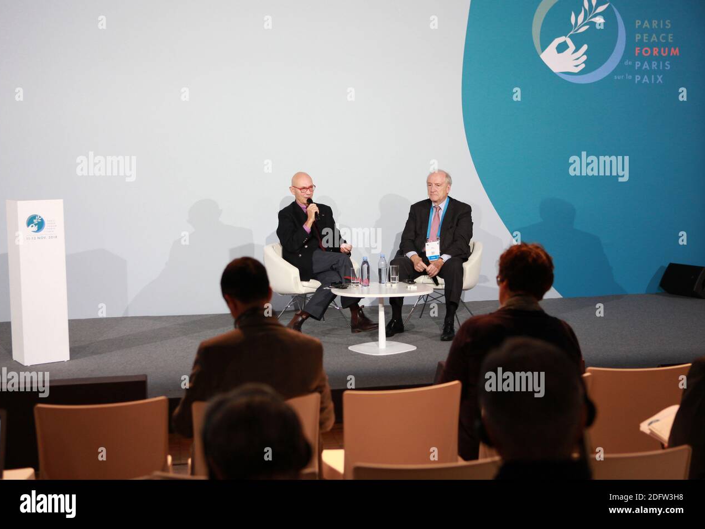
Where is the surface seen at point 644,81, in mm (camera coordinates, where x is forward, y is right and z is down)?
(7742, 3140, -1965)

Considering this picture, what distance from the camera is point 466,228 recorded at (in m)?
6.26

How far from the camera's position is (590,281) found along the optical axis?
7.78 m

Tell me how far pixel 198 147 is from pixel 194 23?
3.71 ft

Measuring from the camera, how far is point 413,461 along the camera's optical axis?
9.03ft

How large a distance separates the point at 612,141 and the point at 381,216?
2.67 m

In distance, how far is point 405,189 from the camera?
7.25m

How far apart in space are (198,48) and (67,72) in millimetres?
1185

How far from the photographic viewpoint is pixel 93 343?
18.7 feet

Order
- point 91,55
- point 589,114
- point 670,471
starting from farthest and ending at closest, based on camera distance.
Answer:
point 589,114 > point 91,55 > point 670,471

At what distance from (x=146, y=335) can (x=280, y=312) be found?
1.45 metres

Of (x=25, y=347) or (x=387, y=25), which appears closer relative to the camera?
(x=25, y=347)

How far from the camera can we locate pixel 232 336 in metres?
2.36

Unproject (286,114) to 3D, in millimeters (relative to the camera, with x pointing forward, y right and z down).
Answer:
(6909, -637, -1436)

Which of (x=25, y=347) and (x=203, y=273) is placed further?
(x=203, y=273)

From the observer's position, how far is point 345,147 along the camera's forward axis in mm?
7070

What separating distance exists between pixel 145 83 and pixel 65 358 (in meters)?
2.76

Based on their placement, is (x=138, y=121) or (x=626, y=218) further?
(x=626, y=218)

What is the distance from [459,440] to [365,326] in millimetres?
3284

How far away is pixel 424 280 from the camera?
6071mm

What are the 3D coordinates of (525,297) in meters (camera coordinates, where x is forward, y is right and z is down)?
(2.63, 0.63, 0.12)

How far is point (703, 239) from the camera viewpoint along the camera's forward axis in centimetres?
803

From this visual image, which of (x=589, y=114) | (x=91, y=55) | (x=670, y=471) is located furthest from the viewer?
(x=589, y=114)
